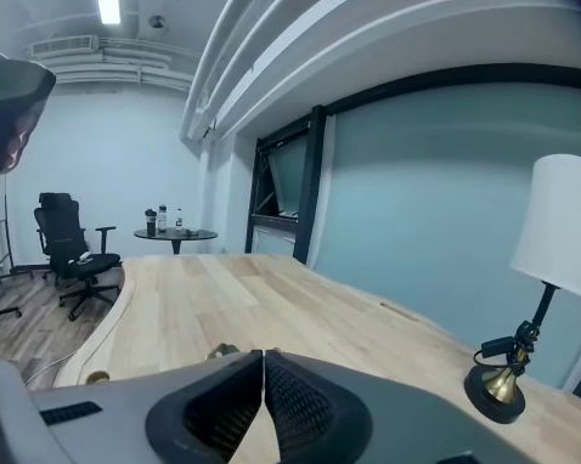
The point at column 203, row 187 has a depth from the camera of 2.3 metres.
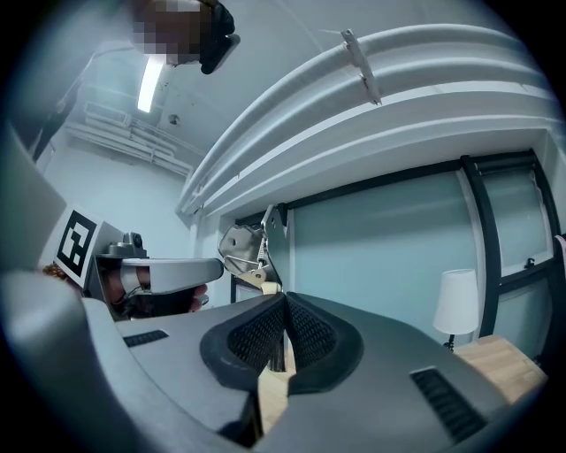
The point at column 284, row 172 has a depth from the camera of 1.1 metres.
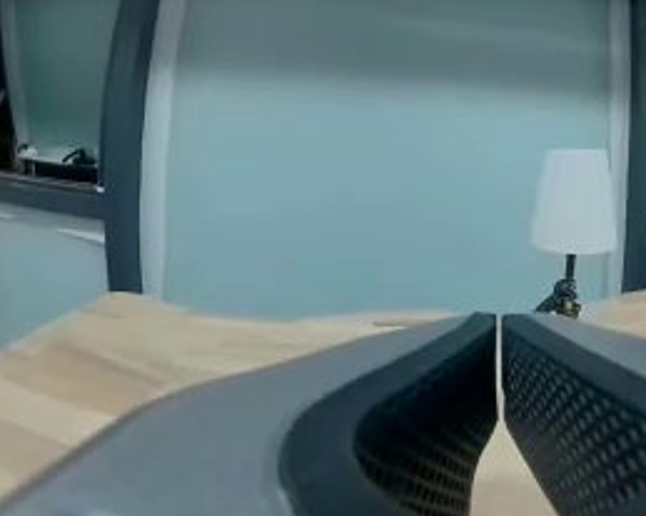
The point at column 295, row 300 has a depth from the camera of 1.3 metres.
